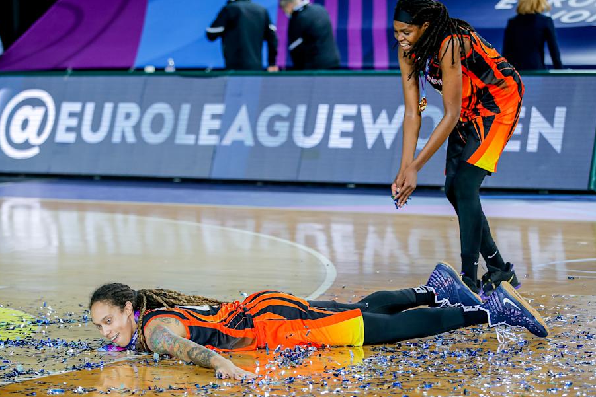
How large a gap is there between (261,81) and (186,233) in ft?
15.6

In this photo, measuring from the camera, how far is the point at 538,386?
14.9ft

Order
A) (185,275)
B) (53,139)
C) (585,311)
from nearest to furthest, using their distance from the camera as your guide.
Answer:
(585,311)
(185,275)
(53,139)

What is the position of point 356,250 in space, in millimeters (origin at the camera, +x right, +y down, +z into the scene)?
(541, 474, 8982)

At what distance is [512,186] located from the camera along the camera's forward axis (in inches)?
513

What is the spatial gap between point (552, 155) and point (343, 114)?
2.94 meters

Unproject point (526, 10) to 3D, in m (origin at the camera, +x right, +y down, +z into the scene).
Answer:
(2.96, -2.43, 12.64)

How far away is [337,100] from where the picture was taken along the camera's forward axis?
1391 cm

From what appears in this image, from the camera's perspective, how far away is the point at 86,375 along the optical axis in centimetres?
488

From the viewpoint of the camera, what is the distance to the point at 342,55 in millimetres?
18830

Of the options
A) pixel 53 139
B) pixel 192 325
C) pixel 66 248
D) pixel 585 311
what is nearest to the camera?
pixel 192 325

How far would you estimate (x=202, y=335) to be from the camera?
17.1 feet

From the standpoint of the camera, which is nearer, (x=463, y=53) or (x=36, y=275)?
(x=463, y=53)

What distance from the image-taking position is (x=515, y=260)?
8314mm

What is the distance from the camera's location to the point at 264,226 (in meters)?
10.5

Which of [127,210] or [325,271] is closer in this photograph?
[325,271]

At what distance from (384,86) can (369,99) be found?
0.92ft

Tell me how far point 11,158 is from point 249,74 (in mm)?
4300

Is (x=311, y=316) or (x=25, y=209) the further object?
(x=25, y=209)

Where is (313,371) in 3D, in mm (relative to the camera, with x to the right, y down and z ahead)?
(76, 866, 4885)

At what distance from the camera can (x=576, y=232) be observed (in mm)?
9936

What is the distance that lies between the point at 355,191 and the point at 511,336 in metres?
8.21

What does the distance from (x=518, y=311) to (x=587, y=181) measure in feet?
25.6
